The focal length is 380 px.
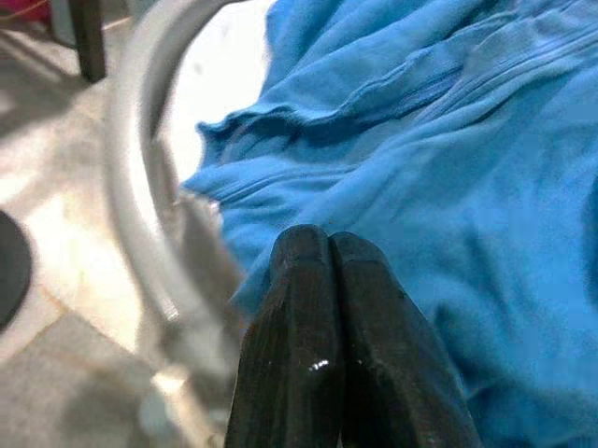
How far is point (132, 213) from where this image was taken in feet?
0.416

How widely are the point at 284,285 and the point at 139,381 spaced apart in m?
0.654

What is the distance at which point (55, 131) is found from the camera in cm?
77.7

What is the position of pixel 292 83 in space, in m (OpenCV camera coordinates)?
(-0.004, -0.057, 0.153)

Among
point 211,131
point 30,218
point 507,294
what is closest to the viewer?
point 507,294

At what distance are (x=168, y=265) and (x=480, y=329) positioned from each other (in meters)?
0.094

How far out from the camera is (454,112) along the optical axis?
12.2cm

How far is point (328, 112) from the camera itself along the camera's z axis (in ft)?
0.469

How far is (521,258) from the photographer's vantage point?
11.0cm

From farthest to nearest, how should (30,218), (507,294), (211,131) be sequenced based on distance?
(30,218)
(211,131)
(507,294)

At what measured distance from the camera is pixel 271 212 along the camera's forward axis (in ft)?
0.415

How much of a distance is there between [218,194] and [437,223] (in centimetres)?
7.5

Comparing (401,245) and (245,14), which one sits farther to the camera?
(245,14)

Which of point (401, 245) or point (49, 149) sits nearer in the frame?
point (401, 245)

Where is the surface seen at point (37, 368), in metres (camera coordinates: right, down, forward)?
(-0.405, 0.220, 0.581)

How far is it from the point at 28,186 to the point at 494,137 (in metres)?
0.811

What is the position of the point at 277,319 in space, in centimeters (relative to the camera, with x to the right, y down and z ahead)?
(-0.4, 1.5, 6.2)

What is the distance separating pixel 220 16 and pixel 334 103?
100 millimetres

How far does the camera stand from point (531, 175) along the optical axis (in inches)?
4.79

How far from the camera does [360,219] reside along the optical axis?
11.2 cm

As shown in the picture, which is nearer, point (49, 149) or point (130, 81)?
point (130, 81)

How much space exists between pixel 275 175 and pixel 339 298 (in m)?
0.075

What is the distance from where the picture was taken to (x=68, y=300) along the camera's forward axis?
0.635 meters
